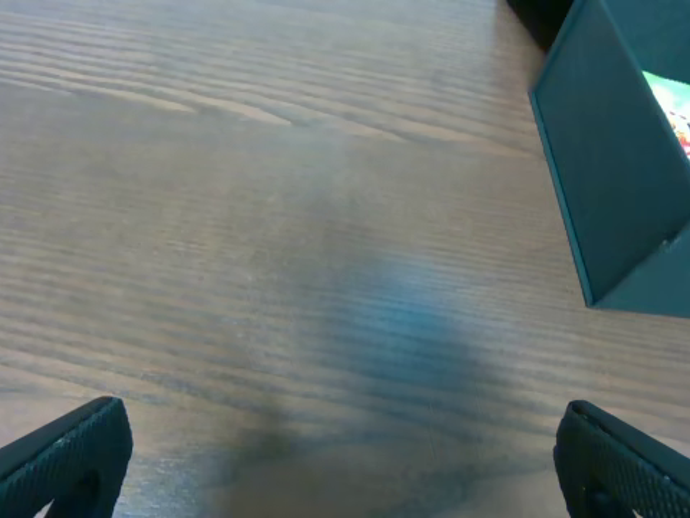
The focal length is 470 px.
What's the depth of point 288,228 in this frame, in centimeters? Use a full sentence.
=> In camera coordinates, point 288,228 has a depth of 25.0 cm.
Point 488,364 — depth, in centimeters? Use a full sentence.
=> The camera is separated from point 488,364 by 21.8 cm.
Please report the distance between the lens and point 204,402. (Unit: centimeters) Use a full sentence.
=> The estimated depth of point 204,402 from the camera is 19.4 cm.
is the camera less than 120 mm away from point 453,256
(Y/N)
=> N
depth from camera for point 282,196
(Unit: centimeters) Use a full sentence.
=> The range from the camera to point 282,196 is 26.2 cm.
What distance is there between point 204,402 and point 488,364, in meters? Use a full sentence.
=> Point 204,402 and point 488,364 are 0.128 m apart.
